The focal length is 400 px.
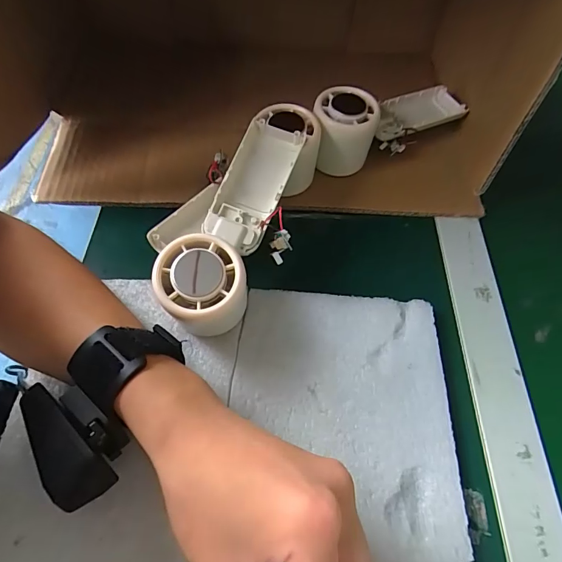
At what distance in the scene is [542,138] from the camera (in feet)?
1.946

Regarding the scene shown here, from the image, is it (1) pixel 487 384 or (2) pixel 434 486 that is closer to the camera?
(2) pixel 434 486

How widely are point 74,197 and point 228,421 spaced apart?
0.850 feet

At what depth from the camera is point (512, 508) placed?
0.808 feet

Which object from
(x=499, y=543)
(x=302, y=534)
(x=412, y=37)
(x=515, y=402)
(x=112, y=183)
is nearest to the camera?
(x=302, y=534)

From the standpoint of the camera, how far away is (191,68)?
54.6 centimetres

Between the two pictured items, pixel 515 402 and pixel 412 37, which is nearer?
pixel 515 402

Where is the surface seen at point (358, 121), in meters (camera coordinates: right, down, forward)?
(0.064, -0.131, 0.342)

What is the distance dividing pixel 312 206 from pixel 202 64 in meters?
0.303

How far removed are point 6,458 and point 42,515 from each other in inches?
1.74

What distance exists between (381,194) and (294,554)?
30.2cm

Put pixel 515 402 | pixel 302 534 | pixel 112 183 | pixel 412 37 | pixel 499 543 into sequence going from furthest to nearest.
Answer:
1. pixel 412 37
2. pixel 112 183
3. pixel 515 402
4. pixel 499 543
5. pixel 302 534

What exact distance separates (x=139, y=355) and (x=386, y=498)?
166 millimetres

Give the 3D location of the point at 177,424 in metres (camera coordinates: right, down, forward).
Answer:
(-0.048, 0.067, 0.182)

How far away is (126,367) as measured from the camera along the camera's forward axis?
0.200 metres

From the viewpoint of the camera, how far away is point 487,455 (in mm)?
264

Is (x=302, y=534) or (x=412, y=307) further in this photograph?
(x=412, y=307)

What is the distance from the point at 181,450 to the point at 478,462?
0.199m

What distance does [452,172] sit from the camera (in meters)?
0.392

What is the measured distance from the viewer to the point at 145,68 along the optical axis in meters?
0.559

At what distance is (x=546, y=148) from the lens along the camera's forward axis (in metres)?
0.591

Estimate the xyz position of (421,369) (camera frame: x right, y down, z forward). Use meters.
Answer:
(0.097, 0.061, 0.278)

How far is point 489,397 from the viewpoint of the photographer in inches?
11.19
